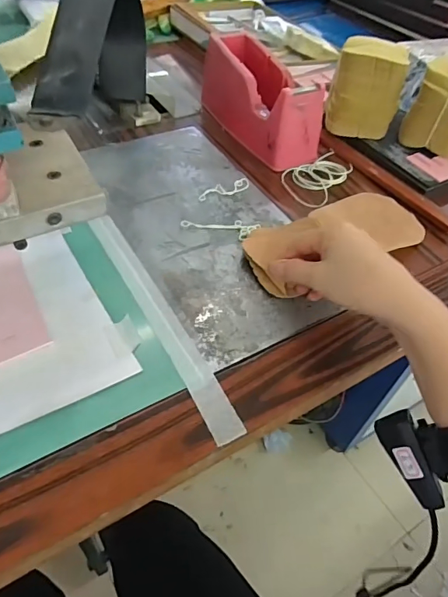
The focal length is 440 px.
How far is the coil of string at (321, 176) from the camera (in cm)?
54.1
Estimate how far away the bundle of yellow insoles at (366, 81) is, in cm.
56.7
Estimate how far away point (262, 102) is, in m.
0.53
